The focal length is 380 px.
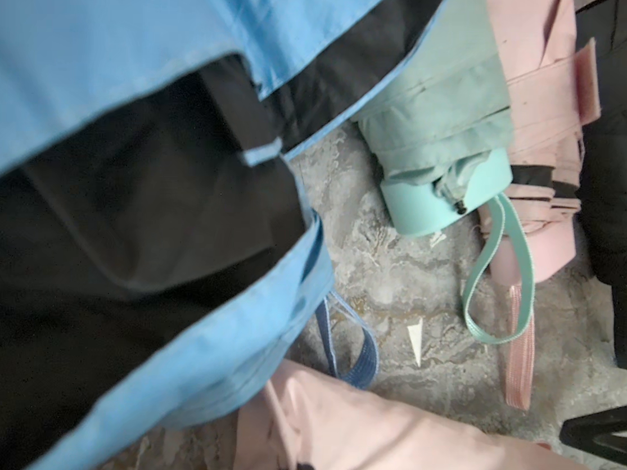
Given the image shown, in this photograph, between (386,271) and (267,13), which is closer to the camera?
(267,13)

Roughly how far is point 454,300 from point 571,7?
128 millimetres

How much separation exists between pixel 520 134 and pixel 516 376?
0.369 ft

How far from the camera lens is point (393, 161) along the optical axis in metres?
0.141

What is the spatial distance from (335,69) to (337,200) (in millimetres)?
52

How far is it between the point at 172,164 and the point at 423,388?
0.154 m

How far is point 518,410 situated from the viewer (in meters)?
0.211

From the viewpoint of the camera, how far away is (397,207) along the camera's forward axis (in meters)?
0.152

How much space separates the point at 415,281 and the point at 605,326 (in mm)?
197

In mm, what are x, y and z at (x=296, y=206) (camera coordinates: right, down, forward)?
(-4, -5, 75)

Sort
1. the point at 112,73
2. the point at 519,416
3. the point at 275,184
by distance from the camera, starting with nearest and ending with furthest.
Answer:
the point at 112,73, the point at 275,184, the point at 519,416

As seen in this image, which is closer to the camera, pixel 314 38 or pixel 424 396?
pixel 314 38

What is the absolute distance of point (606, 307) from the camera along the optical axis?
0.920 feet

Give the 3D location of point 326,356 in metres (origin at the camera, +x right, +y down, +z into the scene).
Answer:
(0.005, 0.043, 0.140)

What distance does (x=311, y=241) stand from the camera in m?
0.071

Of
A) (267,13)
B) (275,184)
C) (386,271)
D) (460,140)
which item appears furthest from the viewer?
(386,271)

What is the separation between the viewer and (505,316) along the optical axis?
21.0 centimetres

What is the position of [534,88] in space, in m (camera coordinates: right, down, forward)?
(0.092, -0.056, 0.169)

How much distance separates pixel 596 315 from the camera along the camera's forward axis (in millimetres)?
271

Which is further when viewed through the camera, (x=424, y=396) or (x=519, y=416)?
(x=519, y=416)

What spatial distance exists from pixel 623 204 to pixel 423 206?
17.1 centimetres

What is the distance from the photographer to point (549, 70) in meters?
0.172

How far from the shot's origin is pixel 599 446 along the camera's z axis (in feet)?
0.602
